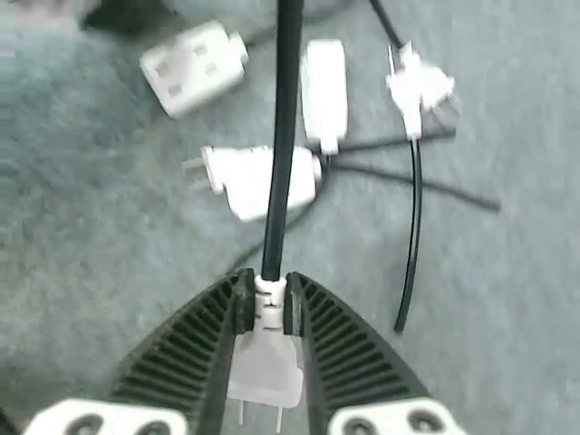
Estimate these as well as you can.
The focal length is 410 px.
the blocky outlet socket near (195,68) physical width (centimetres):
4
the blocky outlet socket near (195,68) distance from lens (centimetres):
24
